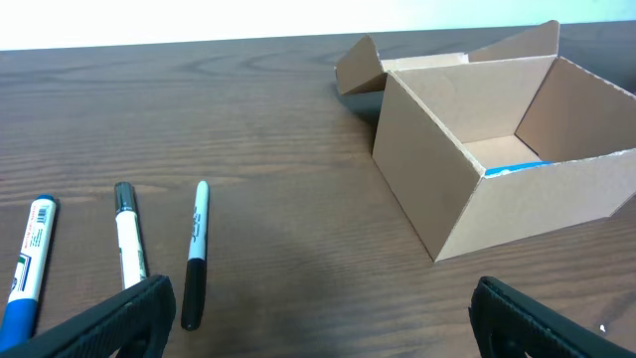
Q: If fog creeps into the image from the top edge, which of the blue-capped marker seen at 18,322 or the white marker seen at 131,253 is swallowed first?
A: the white marker
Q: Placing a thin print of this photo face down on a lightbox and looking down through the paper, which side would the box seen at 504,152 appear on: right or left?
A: left
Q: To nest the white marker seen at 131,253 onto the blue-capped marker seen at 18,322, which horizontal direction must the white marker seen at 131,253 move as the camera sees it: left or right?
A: left
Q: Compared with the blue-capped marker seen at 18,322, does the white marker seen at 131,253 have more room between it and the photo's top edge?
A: no
